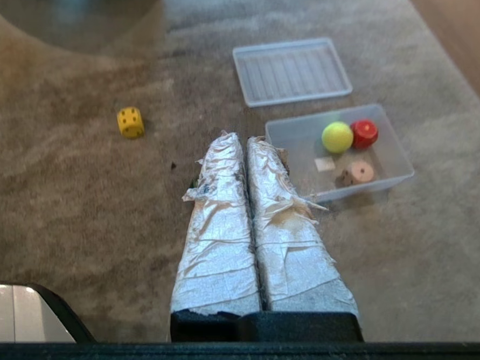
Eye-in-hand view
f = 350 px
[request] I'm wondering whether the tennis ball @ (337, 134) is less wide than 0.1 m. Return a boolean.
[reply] True
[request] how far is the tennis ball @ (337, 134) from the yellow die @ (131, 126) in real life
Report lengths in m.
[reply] 0.444 m
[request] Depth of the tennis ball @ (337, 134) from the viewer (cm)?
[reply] 74.4 cm
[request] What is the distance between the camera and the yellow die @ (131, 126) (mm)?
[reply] 760 mm
